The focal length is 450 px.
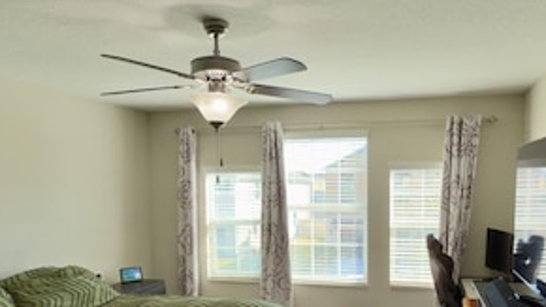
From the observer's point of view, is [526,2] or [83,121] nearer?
[526,2]

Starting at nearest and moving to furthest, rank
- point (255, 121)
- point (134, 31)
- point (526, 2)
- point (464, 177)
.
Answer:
point (526, 2) < point (134, 31) < point (464, 177) < point (255, 121)

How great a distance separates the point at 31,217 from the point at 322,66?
2511mm

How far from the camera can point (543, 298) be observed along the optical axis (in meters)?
1.92

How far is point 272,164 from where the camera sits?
449cm

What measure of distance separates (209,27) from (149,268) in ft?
11.2

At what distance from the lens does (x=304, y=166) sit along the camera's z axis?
4564mm

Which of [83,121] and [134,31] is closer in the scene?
[134,31]

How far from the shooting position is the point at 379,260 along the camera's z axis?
4227 millimetres

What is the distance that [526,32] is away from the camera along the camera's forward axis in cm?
246

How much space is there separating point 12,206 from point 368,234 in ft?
9.81

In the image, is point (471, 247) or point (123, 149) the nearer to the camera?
point (471, 247)

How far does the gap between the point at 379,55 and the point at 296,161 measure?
6.08 ft

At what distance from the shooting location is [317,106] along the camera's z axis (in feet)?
14.6

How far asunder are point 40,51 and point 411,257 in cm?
338

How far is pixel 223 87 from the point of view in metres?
2.42

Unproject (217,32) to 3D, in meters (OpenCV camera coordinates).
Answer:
(-0.25, -0.56, 2.35)

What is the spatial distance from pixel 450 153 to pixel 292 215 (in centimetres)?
164

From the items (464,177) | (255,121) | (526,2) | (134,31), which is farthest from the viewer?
(255,121)

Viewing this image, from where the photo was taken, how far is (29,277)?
3.23 m

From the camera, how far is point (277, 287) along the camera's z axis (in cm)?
437

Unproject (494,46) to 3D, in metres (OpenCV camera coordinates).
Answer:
(1.32, -0.62, 2.70)

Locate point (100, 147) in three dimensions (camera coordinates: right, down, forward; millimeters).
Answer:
(-1587, -10, 4434)
